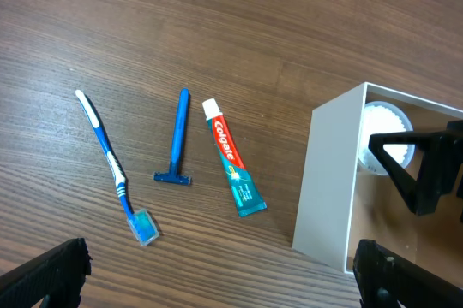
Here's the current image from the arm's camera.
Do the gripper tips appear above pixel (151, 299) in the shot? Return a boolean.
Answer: true
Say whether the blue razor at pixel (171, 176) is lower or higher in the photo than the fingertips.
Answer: higher
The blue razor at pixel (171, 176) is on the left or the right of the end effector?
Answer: left
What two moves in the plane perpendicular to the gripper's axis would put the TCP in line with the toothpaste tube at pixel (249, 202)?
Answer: right: 3.3 cm, down: 12.3 cm
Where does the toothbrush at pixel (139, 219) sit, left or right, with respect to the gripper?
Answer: left
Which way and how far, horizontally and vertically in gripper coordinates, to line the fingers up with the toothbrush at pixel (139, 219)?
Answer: left: 9.0 cm, down: 12.6 cm
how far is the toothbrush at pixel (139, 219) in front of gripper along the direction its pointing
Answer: 17.1 cm
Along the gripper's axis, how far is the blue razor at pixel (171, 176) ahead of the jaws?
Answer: 20.4 cm
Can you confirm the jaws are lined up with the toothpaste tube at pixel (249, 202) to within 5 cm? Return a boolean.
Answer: false
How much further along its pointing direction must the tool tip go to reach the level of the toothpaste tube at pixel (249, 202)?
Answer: 20.1 cm
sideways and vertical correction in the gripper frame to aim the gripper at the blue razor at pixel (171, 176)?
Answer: left: 5.7 cm, down: 9.0 cm
